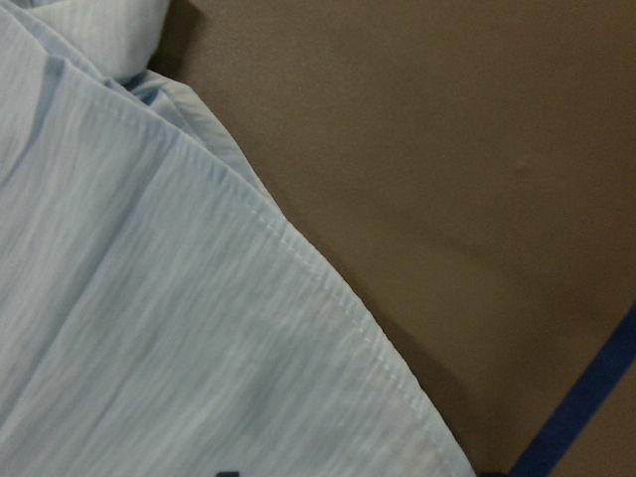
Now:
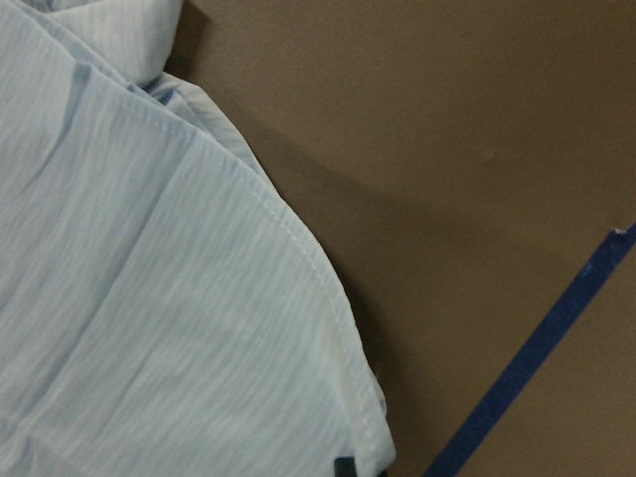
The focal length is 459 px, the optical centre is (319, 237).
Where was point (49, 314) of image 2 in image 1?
[1, 343]
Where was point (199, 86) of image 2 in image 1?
[188, 86]
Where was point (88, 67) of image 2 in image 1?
[62, 61]
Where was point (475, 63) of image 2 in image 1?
[502, 58]
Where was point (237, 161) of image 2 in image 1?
[226, 169]
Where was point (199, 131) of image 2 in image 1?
[182, 134]
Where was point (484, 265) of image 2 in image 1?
[518, 293]
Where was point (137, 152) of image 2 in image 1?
[112, 156]
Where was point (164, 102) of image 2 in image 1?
[147, 102]
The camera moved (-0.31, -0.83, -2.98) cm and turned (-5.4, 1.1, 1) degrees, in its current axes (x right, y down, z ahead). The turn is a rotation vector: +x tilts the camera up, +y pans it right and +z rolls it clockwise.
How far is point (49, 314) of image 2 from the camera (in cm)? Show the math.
Same point in image 1: (1, 343)
Lens distortion: small
With the camera's turn undone = (1, 343) rotated by (5.4, -1.1, -1) degrees = (-5, 305)
Parallax in x = -5 - 49 = -54 px
Pixels from centre = -5 - 319 = -324 px
Depth = (focal length × move right - pixels from centre × move ahead) / parallax = (459 × (-0.31) - (-324) × (-2.98)) / (-54) = (-142.29 - 965.52) / (-54) = -1107.81 / (-54) = 20.5 cm
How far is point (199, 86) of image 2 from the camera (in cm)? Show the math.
Same point in image 1: (188, 86)
Lens distortion: small
With the camera's turn undone = (188, 86) rotated by (5.4, -1.1, -1) degrees = (170, 38)
Parallax in y = 38 - 86 = -48 px
Pixels from centre = 38 - 237 = -199 px
Depth = (focal length × move down - pixels from centre × move ahead) / parallax = (459 × (-0.83) - (-199) × (-2.98)) / (-48) = (-380.97 - 593.02) / (-48) = -973.99 / (-48) = 20.3 cm
